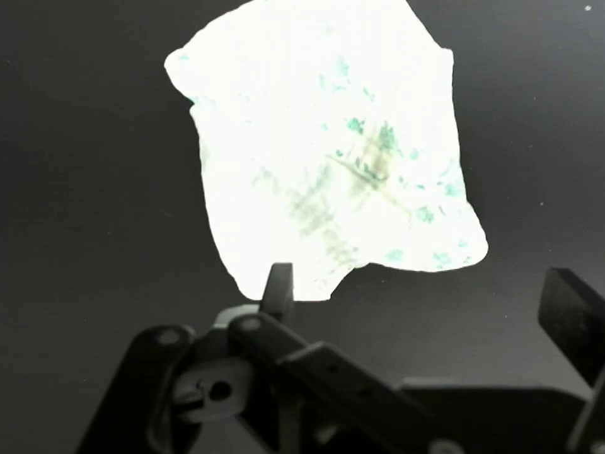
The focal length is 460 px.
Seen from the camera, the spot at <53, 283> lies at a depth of 0.401 metres.
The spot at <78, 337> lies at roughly 0.422 metres from the camera.
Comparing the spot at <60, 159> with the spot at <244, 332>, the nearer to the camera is the spot at <244, 332>.
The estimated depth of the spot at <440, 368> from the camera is 0.365 metres.
